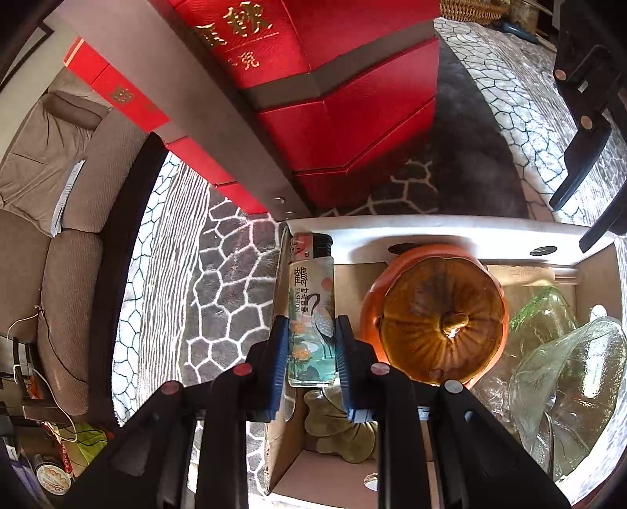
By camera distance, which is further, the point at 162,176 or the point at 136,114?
the point at 162,176

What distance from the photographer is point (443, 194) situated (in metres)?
0.190

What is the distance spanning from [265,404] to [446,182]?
0.222m

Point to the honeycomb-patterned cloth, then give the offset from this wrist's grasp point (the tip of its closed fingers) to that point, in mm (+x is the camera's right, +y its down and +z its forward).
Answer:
(227,294), offset (-83, -4, 96)

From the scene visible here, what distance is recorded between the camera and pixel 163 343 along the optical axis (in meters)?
0.239

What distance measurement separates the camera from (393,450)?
0.145ft

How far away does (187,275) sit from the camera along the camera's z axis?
0.249 m

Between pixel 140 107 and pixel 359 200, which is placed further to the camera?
pixel 359 200

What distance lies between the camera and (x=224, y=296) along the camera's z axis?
22.7cm

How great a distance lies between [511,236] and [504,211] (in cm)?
5.1

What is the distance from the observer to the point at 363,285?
19.1cm

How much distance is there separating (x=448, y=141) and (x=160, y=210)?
14.89 inches

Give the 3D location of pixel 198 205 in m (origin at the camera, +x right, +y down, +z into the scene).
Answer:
(-0.141, -0.071, 0.271)

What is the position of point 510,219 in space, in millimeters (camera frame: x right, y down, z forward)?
(143, -32, 130)

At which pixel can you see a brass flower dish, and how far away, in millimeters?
(341, 431), 162 millimeters

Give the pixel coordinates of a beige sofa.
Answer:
[39,196]

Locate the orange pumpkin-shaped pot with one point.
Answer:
(443, 321)

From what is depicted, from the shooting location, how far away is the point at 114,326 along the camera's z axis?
0.272 meters

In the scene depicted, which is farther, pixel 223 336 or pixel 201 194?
pixel 201 194

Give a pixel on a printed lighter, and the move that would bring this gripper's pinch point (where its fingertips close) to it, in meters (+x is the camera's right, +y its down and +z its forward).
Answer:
(312, 309), offset (0.000, -0.011, -0.011)

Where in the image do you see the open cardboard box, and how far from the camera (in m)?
[431,227], 0.143 m

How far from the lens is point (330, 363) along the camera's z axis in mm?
111

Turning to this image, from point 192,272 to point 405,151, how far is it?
0.251m
